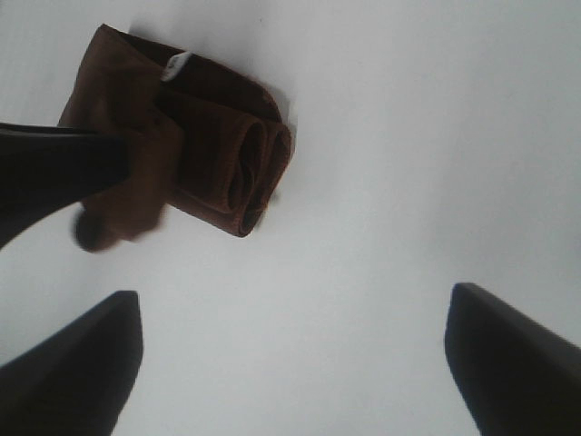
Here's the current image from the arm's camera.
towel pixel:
column 222, row 146
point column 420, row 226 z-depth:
27 cm
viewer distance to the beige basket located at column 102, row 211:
not in frame
